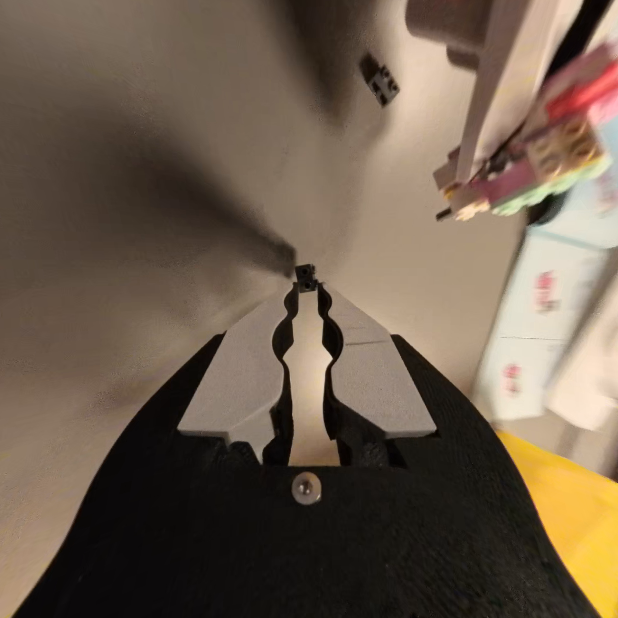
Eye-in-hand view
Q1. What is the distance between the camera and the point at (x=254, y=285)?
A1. about 156mm

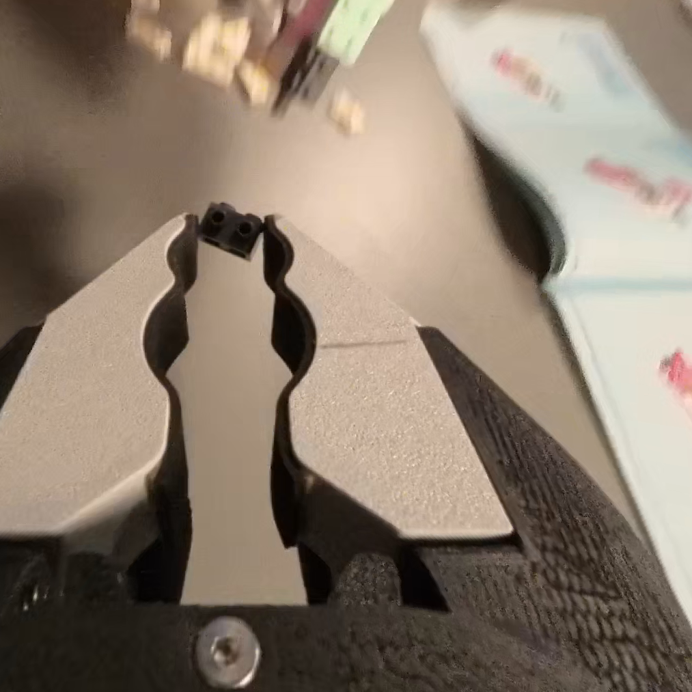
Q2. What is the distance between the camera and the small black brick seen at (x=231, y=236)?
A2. about 138mm

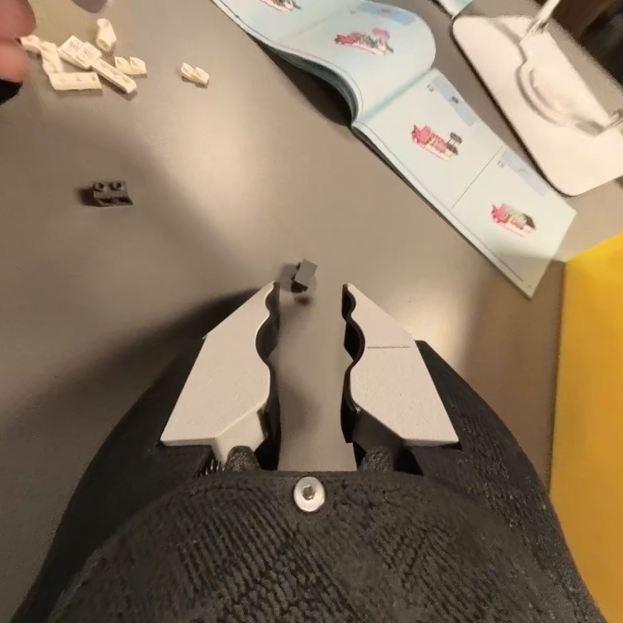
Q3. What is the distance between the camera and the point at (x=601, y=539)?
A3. about 138mm

